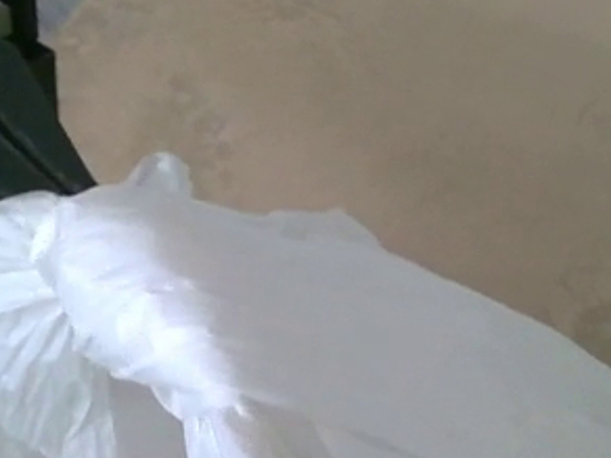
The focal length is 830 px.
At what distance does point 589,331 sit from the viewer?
1.219ft

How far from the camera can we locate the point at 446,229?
0.430m

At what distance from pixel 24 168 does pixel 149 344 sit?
84mm

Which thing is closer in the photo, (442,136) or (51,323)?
(51,323)

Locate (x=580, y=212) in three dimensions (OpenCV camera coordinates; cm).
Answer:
(13.3, -0.7, 40.4)

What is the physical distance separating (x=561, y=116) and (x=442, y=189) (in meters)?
0.070

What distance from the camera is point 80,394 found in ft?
0.502

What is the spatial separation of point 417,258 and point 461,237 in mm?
25

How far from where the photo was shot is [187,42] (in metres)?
0.599

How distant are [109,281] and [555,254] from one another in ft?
0.999

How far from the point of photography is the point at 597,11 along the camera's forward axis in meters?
0.461

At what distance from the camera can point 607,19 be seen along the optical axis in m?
0.455

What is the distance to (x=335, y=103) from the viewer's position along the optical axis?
50.8 centimetres

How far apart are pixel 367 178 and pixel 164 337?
352 mm

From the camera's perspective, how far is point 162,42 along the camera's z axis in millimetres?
612

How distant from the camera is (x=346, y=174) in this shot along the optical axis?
0.477 metres

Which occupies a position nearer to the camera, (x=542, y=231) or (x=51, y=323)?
(x=51, y=323)

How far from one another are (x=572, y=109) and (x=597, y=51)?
38mm

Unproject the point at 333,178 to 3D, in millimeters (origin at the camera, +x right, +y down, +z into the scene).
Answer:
(16, -28, 479)

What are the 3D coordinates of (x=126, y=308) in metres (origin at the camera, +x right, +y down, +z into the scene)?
(-0.028, 0.013, 0.130)
